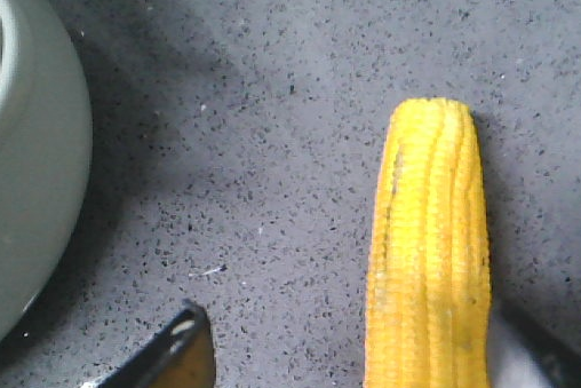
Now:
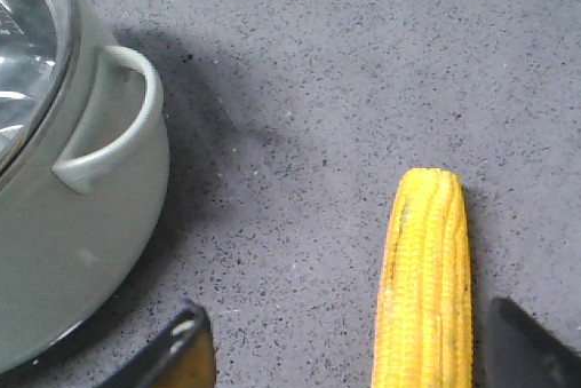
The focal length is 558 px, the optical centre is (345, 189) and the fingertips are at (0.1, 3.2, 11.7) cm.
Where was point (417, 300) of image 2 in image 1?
[419, 288]
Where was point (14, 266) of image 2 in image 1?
out of view
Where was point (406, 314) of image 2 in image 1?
[406, 308]
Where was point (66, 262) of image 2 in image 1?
out of view
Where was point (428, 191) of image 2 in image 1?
[429, 133]
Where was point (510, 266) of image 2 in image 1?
[537, 218]
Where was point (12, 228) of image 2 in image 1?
out of view
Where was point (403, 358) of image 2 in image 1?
[403, 369]
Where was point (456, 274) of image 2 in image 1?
[471, 247]
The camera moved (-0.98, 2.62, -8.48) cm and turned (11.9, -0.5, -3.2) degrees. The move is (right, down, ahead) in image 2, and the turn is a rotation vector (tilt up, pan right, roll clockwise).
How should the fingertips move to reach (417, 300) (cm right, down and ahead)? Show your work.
Match in image 1: (419, 288)
Lens distortion: small
Corrected for the turn = (419, 288) rotated by (-11.9, 0.5, 3.2) degrees = (419, 419)
Shift in y = 419 − 300 = 119 px
Pixels from centre = 419 − 189 = 230 px
Depth = (focal length × move down − pixels from centre × move ahead) ÷ shift = (558 × 2.62 − 230 × (-8.48)) ÷ 119 = (1461.96 − (-1950.4)) ÷ 119 = 3412.36 ÷ 119 = 28.7 cm
Right of the camera = (x − centre x) × depth ÷ focal length = (417 − 345) × 28.7 ÷ 558 = 3.7 cm
Down from the camera = (y − centre y) × depth ÷ focal length = (300 − 189) × 28.7 ÷ 558 = 5.7 cm
Offset = (right, down, depth) − fingertips = (3.7, 5.7, 28.7) − (0.1, 3.2, 11.7) = (3.6, 2.5, 17.0) cm
Between the fingers? no
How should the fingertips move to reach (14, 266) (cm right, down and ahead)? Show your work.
Match in image 1: out of view, so can't triangulate
Depth by eye ≈ 25.2 cm
Right of the camera ≈ -14.8 cm
Down from the camera ≈ 3.4 cm
Offset = (right, down, depth) − fingertips = (-14.8, 3.4, 25.2) − (0.1, 3.2, 11.7) = (-14.9, 0.2, 13.5) cm
Between the fingers? no
